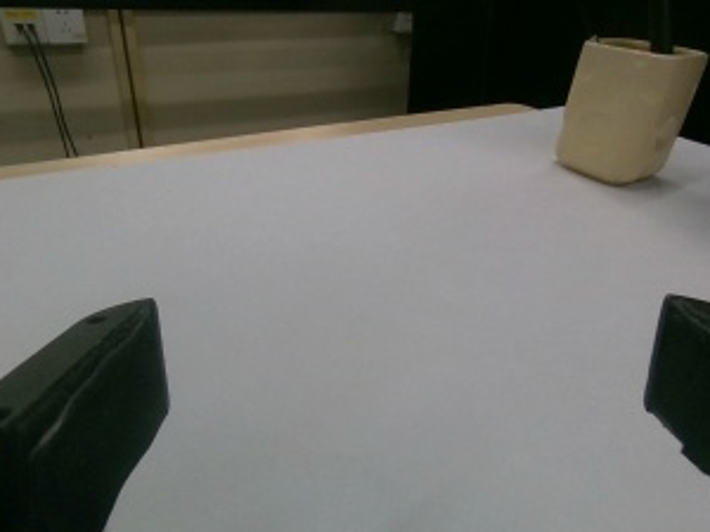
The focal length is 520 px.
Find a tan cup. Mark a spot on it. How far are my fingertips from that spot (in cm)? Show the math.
Where the fingertips would meet: at (399, 318), depth ~ 11.4 cm
Tan cup: at (635, 83), depth ~ 40.9 cm
Ahead = object depth - fingertip depth = 40.9 - 11.4 = 29.5 cm
Right of the fingertips ~ 21.4 cm
Down from the fingertips ~ -16.8 cm
Straight-line distance = sqrt(ahead**2 + right**2 + down**2) = sqrt(29.5**2 + 21.4**2 + (-16.8)**2) = 40.1 cm
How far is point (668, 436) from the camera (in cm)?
21.4
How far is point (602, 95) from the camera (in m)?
0.43
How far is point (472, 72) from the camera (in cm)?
148.8
